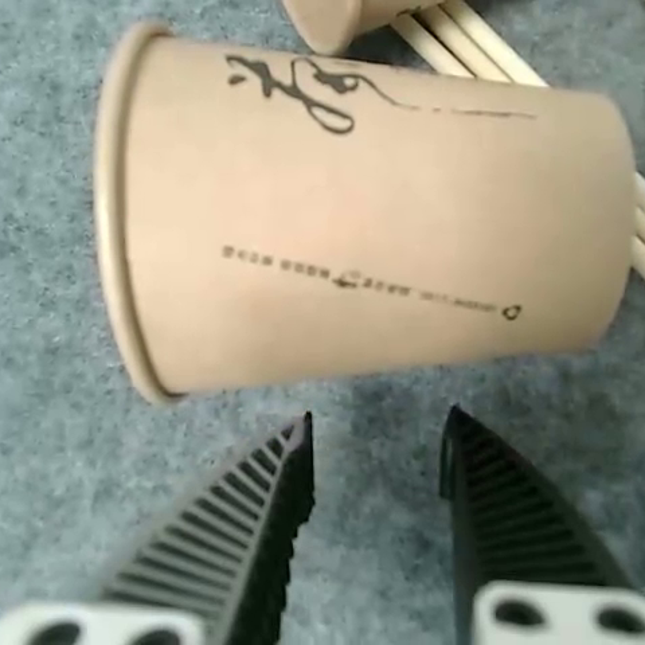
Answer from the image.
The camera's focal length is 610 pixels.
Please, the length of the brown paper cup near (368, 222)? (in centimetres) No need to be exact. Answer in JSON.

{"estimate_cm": 8}

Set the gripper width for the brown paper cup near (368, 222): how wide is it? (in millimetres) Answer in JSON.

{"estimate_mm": 52}

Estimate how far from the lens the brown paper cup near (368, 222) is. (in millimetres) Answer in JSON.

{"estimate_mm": 91}

